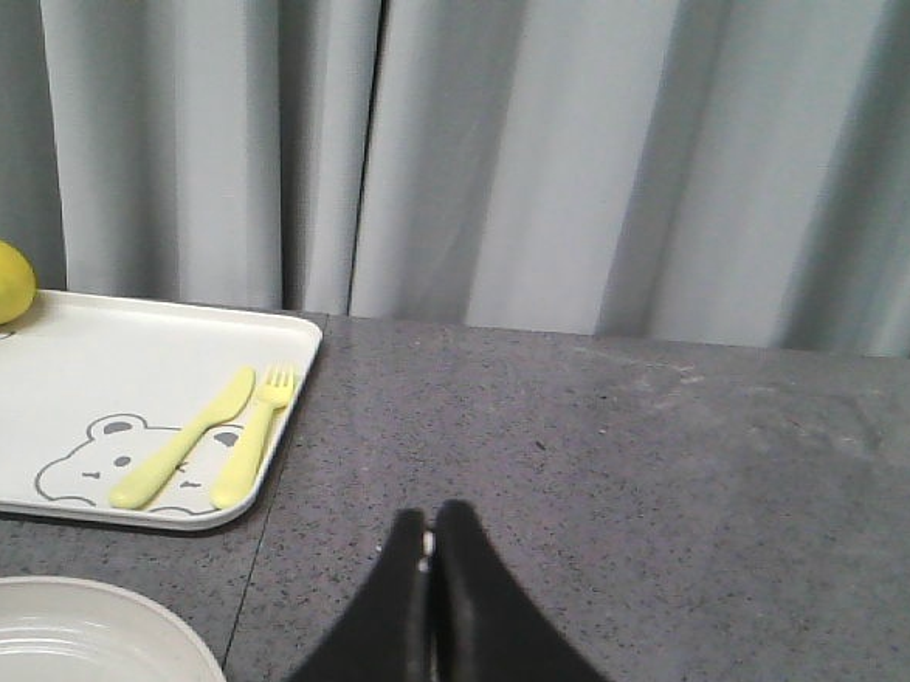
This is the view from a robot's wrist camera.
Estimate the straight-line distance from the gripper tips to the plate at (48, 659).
29 cm
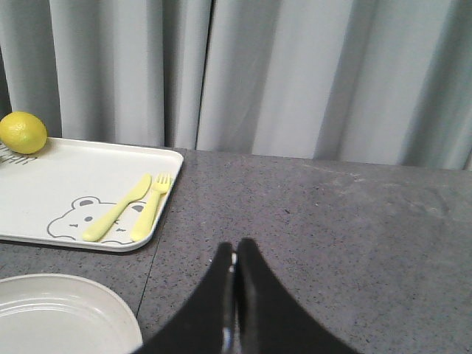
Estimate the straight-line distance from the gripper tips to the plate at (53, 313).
29 cm
